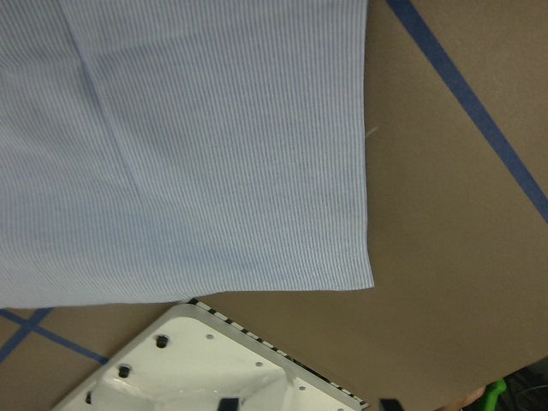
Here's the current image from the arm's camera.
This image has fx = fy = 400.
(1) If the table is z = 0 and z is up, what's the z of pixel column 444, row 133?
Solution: It's 0.0 inches up.
